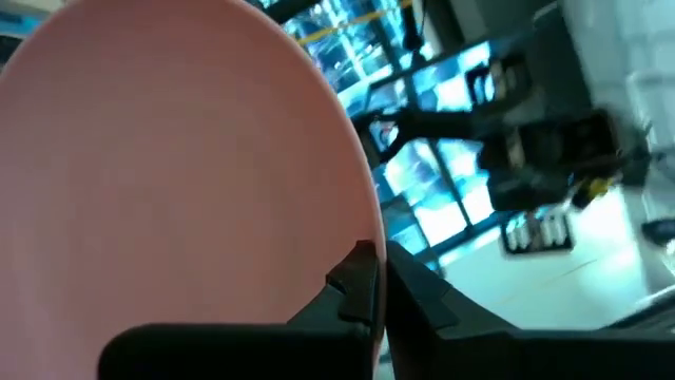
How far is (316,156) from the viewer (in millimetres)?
115

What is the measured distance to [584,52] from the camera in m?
2.752

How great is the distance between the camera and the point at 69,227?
14.8cm

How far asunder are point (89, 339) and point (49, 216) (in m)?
0.056

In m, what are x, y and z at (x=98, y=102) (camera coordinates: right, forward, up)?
(-0.098, 0.137, 0.037)

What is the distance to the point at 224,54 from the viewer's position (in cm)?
11.9

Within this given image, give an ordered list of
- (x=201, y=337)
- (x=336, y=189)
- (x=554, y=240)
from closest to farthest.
(x=201, y=337) < (x=336, y=189) < (x=554, y=240)

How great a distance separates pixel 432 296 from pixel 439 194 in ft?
9.988

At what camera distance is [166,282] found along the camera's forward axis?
0.472ft

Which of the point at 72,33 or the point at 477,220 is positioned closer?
the point at 72,33

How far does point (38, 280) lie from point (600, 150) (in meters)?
0.388

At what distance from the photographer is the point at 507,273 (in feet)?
9.491

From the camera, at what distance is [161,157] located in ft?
0.457

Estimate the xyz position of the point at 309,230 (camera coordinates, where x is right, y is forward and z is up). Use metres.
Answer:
(-0.011, 0.124, -0.013)

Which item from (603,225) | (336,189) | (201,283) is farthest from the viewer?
(603,225)

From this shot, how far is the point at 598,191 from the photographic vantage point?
0.294m

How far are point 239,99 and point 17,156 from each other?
0.323 feet

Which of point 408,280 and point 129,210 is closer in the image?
point 408,280

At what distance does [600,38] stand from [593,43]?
0.196 ft

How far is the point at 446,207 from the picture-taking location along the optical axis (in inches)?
118.10

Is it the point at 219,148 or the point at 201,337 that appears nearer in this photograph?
the point at 201,337

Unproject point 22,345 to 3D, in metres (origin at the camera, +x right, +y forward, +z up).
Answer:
(-0.133, 0.142, -0.063)

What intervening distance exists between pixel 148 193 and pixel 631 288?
3.805 metres
